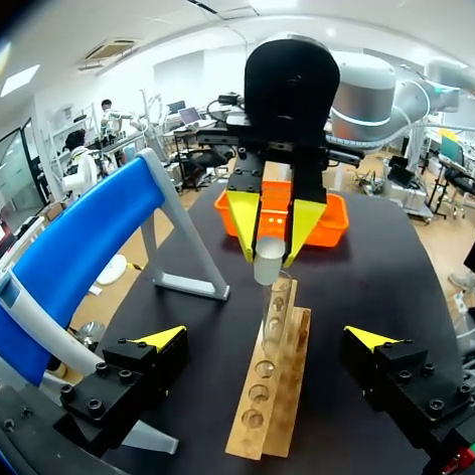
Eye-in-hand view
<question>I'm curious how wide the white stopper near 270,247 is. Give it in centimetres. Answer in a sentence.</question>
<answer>Edge to edge, the white stopper near 270,247 spans 1.5 centimeters.</answer>
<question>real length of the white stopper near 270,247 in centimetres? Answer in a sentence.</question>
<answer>Lengthwise, the white stopper near 270,247 comes in at around 3.2 centimeters.</answer>
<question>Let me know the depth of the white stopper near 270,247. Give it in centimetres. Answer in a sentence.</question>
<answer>The z-distance from the camera to the white stopper near 270,247 is 12.7 centimeters.</answer>
